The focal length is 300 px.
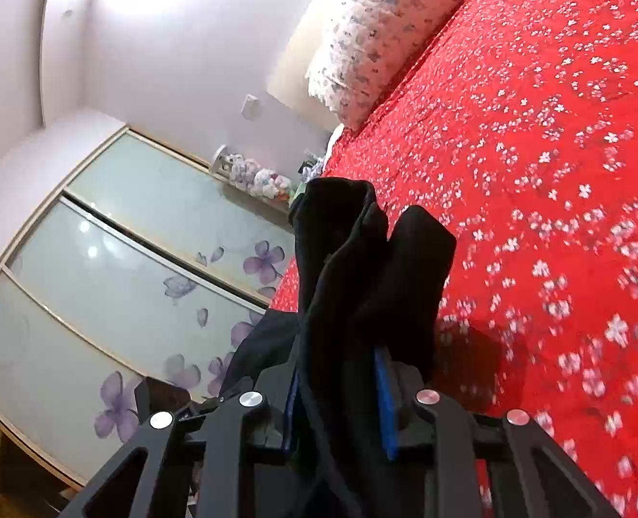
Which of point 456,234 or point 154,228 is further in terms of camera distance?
point 154,228

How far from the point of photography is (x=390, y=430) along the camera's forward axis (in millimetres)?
65

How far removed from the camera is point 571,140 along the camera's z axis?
12.7 cm

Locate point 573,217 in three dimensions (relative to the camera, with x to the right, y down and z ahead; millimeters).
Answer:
(133, -23, 113)

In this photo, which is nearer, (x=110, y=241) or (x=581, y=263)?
(x=581, y=263)

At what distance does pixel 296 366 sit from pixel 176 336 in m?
1.752

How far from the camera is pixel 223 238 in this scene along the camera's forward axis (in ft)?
6.802

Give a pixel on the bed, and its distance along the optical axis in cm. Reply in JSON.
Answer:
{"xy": [581, 169], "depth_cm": 11.4}

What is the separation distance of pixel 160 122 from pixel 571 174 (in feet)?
8.787

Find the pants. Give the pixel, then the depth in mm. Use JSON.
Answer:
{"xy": [364, 270], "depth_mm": 120}

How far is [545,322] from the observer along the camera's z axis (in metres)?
0.109

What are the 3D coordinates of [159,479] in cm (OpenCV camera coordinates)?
(-3.6, 4.7, 4.5)

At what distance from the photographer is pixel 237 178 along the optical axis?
2.111m

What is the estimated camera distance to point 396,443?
60 mm

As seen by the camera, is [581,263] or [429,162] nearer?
[581,263]

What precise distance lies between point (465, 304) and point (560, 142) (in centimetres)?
13.0

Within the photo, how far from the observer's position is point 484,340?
0.471 feet

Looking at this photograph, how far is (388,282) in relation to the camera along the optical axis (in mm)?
119

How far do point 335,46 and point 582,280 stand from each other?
108.6 centimetres
